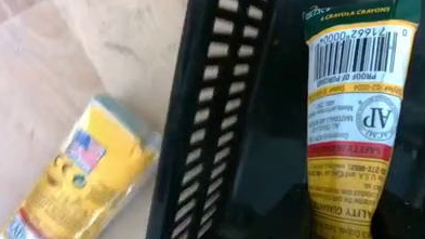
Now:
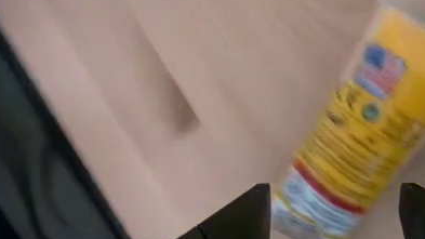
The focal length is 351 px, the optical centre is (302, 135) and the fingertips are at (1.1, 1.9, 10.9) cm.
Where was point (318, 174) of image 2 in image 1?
[36, 222]
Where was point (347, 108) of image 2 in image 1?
[61, 175]
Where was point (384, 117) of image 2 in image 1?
[89, 185]
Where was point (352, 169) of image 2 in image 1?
[64, 220]
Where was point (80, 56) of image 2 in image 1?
out of view
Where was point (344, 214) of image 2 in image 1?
out of view
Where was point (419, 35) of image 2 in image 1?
[116, 127]
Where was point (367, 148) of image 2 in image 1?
[76, 207]
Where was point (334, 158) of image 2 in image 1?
[50, 210]
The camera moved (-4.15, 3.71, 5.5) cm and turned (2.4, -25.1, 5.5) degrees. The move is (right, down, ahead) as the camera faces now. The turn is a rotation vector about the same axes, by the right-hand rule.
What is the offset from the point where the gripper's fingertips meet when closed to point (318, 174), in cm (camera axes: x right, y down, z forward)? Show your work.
Match in image 1: (36, 222)
Lens distortion: small
With the camera's turn undone = (36, 222) rotated by (-2.4, 25.1, -5.5) degrees = (233, 235)
Disparity in x = 233 - 318 = -85 px
Pixels from centre = 233 - 302 = -69 px
Depth = (focal length · move right - pixels from centre · move ahead) / disparity = (351 · (-4.15) - (-69) · 5.5) / (-85) = (-1456.65 - (-379.5)) / (-85) = -1077.15 / (-85) = 12.7 cm
Right of the camera = (x - centre x) · depth / focal length = (318 - 302) · 12.7 / 351 = 0.6 cm
Down from the camera = (y - centre y) · depth / focal length = (174 - 135) · 12.7 / 351 = 1.4 cm
From the fingertips = (right, down, depth) - fingertips = (0.6, 1.4, 12.7) - (1.1, 1.9, 10.9) = (-0.5, -0.5, 1.8) cm
Between the fingers? no
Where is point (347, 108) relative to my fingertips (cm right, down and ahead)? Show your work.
Match in image 1: (61, 175)
Lens distortion: small
With the camera's turn undone = (61, 175) rotated by (-2.4, 25.1, -5.5) degrees = (248, 195)
Disparity in x = 248 - 347 = -99 px
Pixels from centre = 248 - 302 = -54 px
Depth = (focal length · move right - pixels from centre · move ahead) / disparity = (351 · (-4.15) - (-54) · 5.5) / (-99) = (-1456.65 - (-297)) / (-99) = -1159.65 / (-99) = 11.7 cm
Right of the camera = (x - centre x) · depth / focal length = (347 - 302) · 11.7 / 351 = 1.5 cm
Down from the camera = (y - centre y) · depth / focal length = (108 - 135) · 11.7 / 351 = -0.9 cm
From the fingertips = (right, down, depth) - fingertips = (1.5, -0.9, 11.7) - (1.1, 1.9, 10.9) = (0.4, -2.8, 0.8) cm
Between the fingers? no
